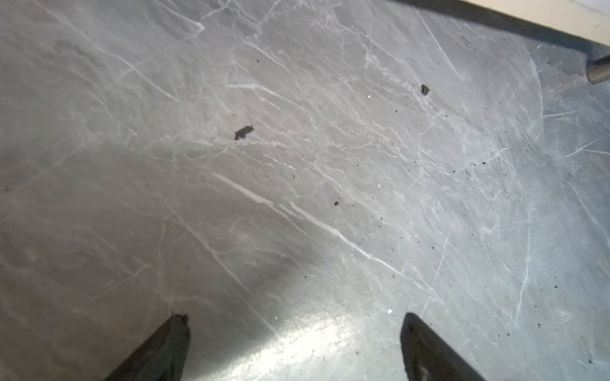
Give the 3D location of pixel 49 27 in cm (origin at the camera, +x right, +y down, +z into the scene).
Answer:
(-10.1, -6.0, 9.2)

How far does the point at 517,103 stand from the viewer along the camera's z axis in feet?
0.74

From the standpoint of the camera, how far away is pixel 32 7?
9.0 centimetres

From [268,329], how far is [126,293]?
0.209 ft

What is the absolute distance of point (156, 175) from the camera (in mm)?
105

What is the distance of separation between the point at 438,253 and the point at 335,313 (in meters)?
0.08

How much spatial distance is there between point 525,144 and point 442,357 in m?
0.23

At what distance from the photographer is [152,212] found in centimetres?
10.4

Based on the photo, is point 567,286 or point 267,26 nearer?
point 267,26

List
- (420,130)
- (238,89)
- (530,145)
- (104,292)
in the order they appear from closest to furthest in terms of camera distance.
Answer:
1. (104,292)
2. (238,89)
3. (420,130)
4. (530,145)

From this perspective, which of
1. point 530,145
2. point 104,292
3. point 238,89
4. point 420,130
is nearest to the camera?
point 104,292

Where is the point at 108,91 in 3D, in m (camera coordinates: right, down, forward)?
(-0.082, -0.039, 0.099)

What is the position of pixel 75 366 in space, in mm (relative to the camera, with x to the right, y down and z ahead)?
(-86, 62, 91)

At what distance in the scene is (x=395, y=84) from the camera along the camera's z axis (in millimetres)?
166

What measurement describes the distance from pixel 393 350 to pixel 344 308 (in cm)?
4.4

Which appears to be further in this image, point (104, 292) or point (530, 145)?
point (530, 145)

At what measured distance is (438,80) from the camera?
18.4 centimetres

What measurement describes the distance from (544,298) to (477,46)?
204mm

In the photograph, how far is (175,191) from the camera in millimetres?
108

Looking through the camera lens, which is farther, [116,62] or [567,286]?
[567,286]

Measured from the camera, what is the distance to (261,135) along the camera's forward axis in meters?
0.13

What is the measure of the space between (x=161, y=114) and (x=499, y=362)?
26.9 centimetres

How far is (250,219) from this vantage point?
12.1cm
